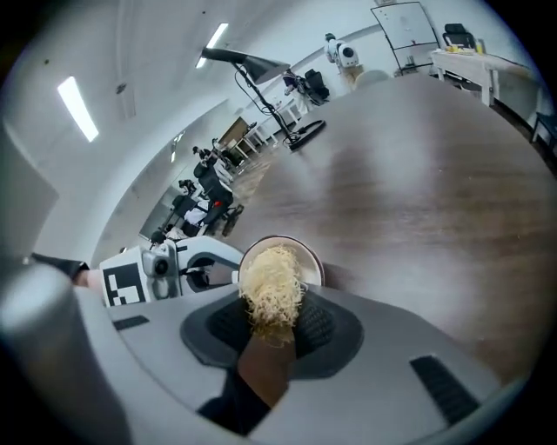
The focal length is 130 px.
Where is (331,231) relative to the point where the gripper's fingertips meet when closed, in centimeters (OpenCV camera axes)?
(9.7, -3.1, 10.2)

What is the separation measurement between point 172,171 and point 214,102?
2.83 meters

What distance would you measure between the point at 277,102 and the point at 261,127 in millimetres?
1185

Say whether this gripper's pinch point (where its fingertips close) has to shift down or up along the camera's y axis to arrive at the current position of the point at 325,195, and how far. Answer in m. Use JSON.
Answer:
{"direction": "up", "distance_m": 0.101}

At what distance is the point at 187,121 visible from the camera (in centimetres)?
266.8

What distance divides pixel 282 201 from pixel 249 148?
5788 mm

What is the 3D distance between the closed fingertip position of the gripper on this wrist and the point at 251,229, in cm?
27.2

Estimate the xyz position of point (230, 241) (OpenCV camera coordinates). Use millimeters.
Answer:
(-155, 76, 416)

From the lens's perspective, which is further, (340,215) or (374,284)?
(340,215)

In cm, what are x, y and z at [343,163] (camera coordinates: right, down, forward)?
(15.5, -12.8, 27.7)

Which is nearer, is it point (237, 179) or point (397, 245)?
point (397, 245)

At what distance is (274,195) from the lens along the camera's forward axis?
0.39 metres

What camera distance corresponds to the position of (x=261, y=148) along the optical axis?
14.726 ft

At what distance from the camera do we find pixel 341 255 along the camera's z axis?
0.576 feet

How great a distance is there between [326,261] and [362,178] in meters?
0.17

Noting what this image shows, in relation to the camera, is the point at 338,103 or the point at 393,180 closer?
the point at 393,180

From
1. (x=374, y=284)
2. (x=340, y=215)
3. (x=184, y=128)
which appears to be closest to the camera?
(x=374, y=284)

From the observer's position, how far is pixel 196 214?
2.06 m

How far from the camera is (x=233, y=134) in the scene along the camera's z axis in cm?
462.6

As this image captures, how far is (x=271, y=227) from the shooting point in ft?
1.03

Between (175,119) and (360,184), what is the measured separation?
4432 millimetres

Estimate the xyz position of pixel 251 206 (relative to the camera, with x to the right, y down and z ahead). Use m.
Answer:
(-0.088, -0.041, 0.449)

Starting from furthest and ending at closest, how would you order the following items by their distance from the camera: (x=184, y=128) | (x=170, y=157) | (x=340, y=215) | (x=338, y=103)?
(x=170, y=157) → (x=184, y=128) → (x=338, y=103) → (x=340, y=215)

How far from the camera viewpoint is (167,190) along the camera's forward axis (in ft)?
12.73

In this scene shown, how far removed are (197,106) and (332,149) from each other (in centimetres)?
462.7

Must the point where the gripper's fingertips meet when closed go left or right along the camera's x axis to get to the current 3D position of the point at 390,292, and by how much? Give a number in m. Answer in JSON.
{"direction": "right", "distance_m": 0.136}

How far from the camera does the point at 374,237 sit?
0.16 meters
